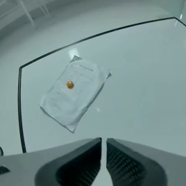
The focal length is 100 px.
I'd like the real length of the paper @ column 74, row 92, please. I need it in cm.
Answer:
30.3
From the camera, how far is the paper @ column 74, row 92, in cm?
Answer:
42.3
